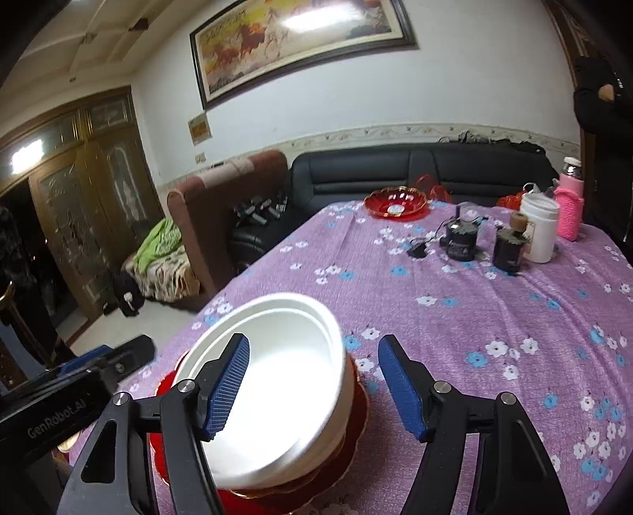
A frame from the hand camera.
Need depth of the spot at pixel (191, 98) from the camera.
From the viewpoint of this photo, the spot at pixel (191, 98) is 1.77 meters away.
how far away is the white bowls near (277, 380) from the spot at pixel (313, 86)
Measured point to point, the spot at pixel (313, 86) and the white bowls near (277, 380) are 1.87 meters apart.
